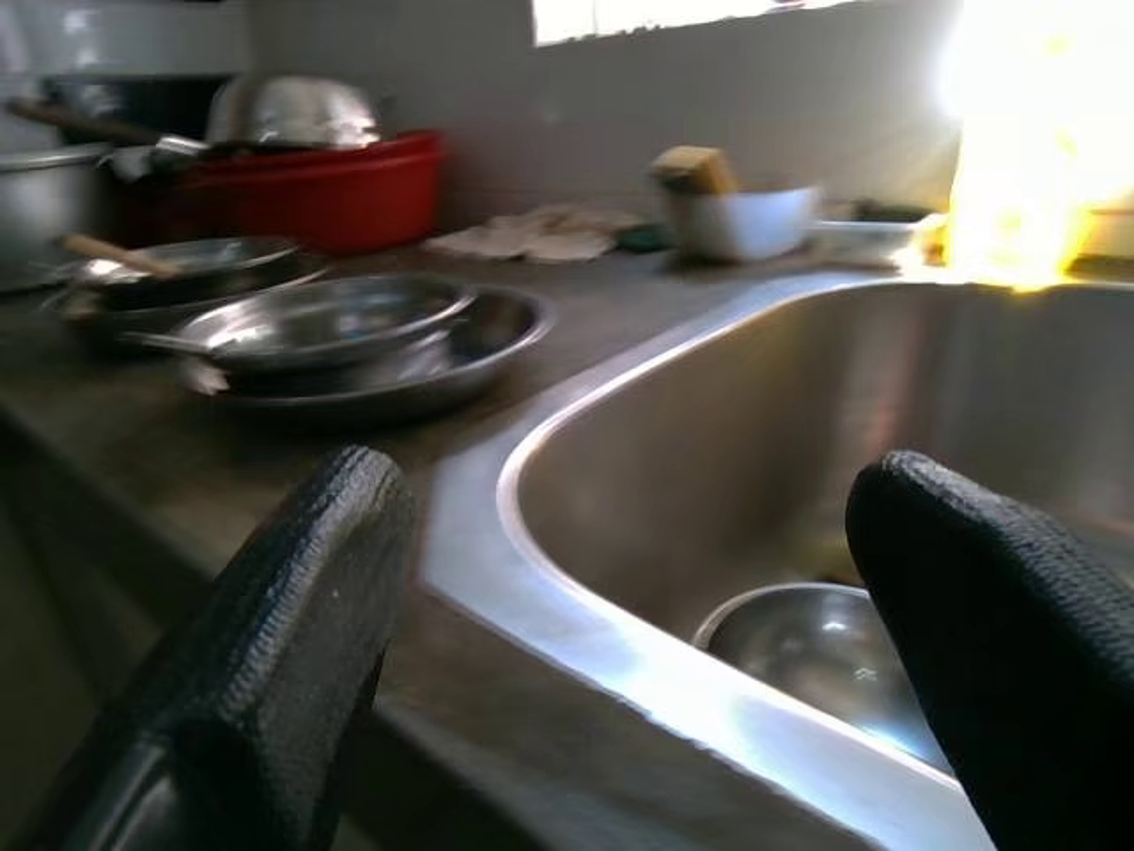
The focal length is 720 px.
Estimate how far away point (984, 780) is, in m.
0.074
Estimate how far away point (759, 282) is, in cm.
54.0
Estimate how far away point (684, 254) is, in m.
0.652
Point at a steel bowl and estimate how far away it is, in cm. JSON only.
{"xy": [261, 107], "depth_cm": 76.5}
